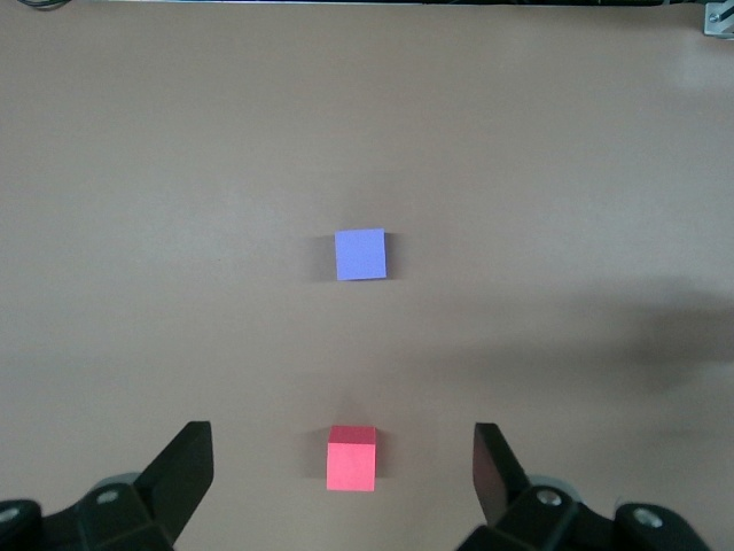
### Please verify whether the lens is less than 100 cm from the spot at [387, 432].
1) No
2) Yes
2)

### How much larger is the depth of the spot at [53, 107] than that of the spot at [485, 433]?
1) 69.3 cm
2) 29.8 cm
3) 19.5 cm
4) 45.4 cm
4)

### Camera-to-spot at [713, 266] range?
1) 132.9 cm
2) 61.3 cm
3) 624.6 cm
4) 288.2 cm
2)

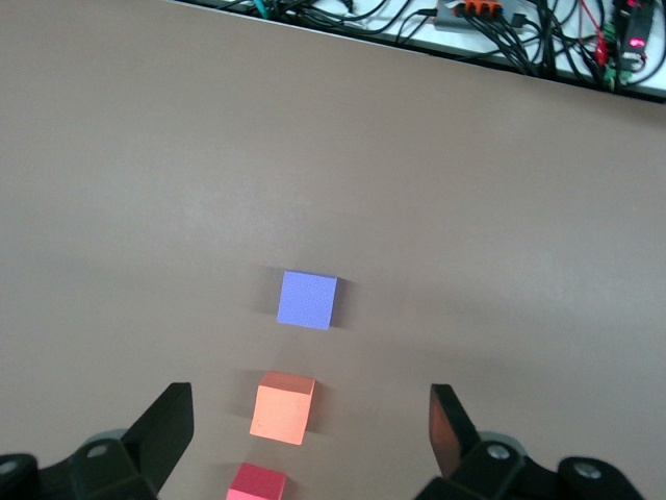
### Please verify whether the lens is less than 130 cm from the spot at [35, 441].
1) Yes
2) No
1)

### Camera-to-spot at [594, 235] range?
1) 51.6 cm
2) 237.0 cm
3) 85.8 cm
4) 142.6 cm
1)

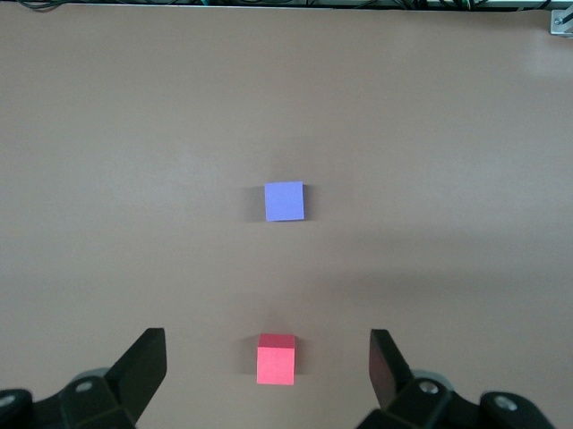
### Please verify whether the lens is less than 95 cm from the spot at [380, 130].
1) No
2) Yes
2)

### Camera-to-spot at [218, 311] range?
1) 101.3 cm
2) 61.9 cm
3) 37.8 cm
2)

